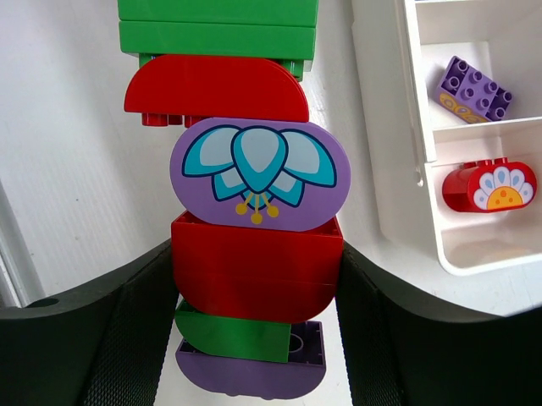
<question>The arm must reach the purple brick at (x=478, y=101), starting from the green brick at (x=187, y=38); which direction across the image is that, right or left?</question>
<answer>Right</answer>
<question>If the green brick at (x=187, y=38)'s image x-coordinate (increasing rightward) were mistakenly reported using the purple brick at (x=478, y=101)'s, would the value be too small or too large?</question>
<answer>Too large</answer>
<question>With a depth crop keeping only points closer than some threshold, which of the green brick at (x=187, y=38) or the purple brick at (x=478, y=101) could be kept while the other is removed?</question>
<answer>The green brick</answer>
